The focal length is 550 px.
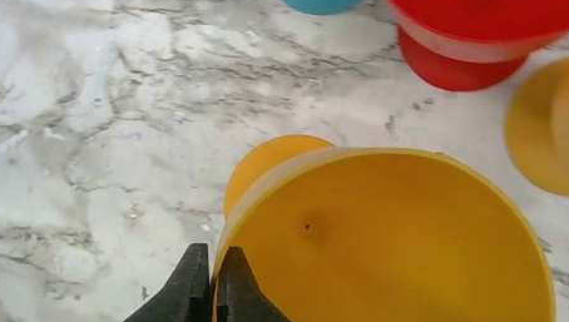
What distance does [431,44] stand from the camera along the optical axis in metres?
0.184

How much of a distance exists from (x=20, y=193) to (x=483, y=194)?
34.1 centimetres

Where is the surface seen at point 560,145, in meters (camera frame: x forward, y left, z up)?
(0.191, -0.092, 0.005)

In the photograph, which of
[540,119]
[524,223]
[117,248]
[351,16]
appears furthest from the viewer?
[117,248]

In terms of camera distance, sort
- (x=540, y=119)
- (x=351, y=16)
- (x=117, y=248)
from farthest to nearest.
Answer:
(x=117, y=248) → (x=351, y=16) → (x=540, y=119)

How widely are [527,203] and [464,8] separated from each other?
12.0cm

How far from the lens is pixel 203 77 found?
0.348 metres

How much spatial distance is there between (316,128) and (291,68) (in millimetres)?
40

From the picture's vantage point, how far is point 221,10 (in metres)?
0.344

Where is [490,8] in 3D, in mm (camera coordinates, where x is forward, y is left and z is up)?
(251, -90, 67)

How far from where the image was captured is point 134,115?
14.14 inches

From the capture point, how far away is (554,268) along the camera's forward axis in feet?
1.009

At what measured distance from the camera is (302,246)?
17.7 cm

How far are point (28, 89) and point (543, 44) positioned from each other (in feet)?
1.096

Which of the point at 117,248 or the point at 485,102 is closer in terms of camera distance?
the point at 485,102

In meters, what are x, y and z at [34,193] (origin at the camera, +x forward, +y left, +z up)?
(0.378, 0.181, -0.023)

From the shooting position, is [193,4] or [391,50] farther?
[193,4]

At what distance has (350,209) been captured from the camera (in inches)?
6.90

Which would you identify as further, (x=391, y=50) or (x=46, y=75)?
(x=46, y=75)

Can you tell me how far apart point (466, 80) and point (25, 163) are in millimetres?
298

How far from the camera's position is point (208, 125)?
1.143 feet

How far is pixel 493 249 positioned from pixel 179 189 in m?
0.241

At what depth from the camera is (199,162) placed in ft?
1.148
